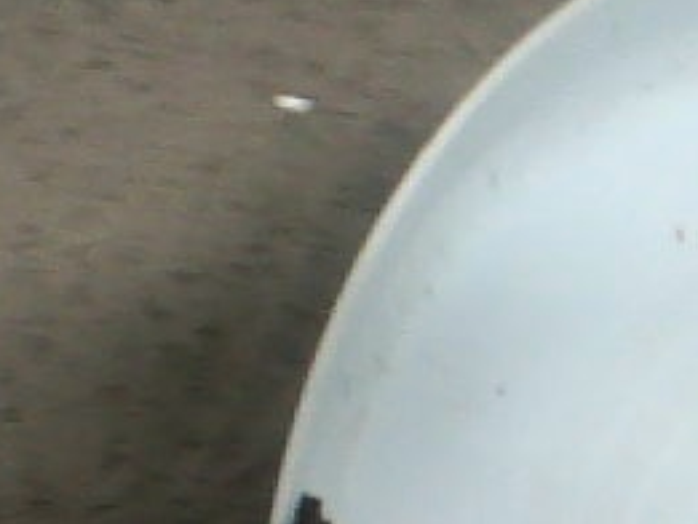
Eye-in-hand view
In three-dimensional space, how far apart are pixel [549, 311] and pixel [132, 388]? Roughly is fine.
Answer: 4 in
Figure out whether pixel [92, 108] or pixel [549, 311] is nearer the camera.
Answer: Pixel [549, 311]
pixel [434, 421] further from lens than pixel [132, 388]
Reply YES or NO.
Answer: NO
